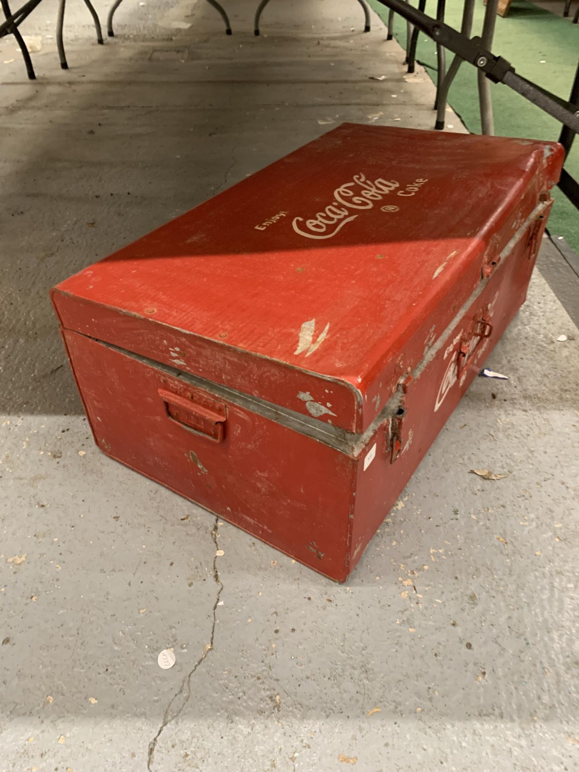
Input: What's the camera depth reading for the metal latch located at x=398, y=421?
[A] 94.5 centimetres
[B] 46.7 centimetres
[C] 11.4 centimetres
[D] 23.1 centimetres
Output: A
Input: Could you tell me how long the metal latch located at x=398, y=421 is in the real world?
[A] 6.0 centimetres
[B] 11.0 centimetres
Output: B
